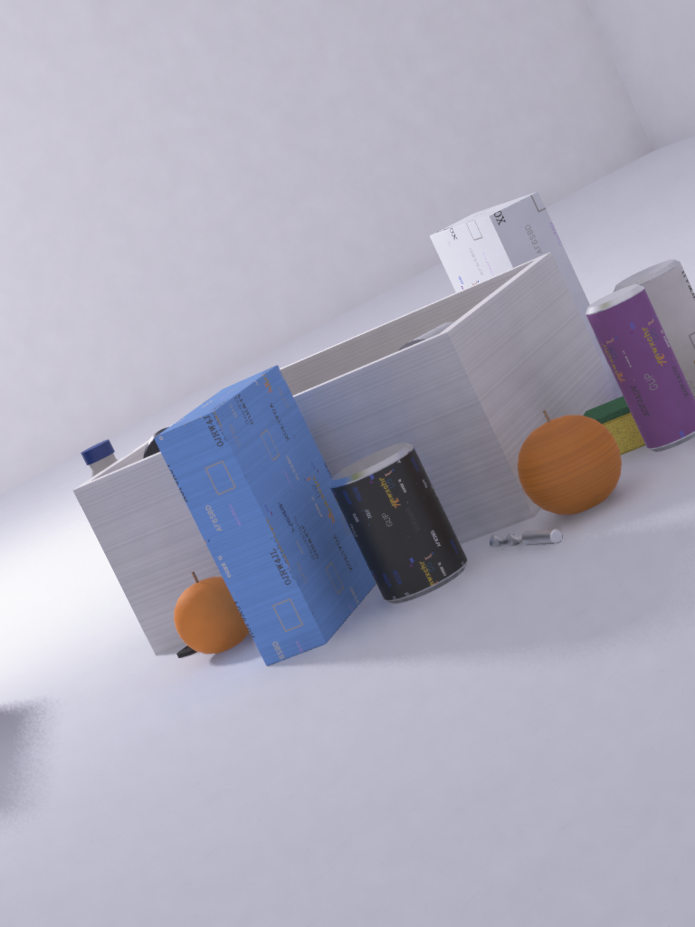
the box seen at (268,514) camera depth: 1.6m
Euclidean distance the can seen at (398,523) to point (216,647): 0.2m
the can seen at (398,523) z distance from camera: 1.6m
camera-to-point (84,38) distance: 4.7m
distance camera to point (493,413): 1.8m
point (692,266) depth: 2.8m
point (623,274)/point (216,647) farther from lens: point (623,274)
